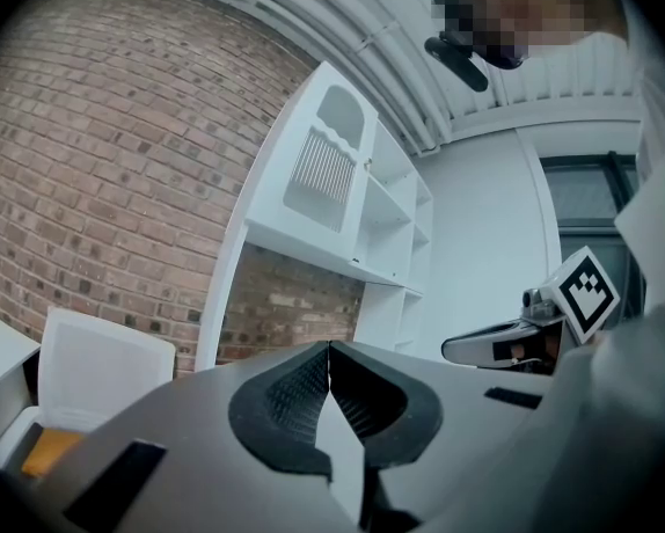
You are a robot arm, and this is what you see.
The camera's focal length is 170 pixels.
Depth to the shelves located at <394, 232>, please. (in cm) Tell me briefly. -> 86.5 centimeters.
Depth to pixel <419, 284>, please. (in cm) Tell me briefly. -> 97.0 centimeters.
Depth to the door located at <327, 162>, please. (in cm) Tell me briefly. -> 42.8 centimeters.
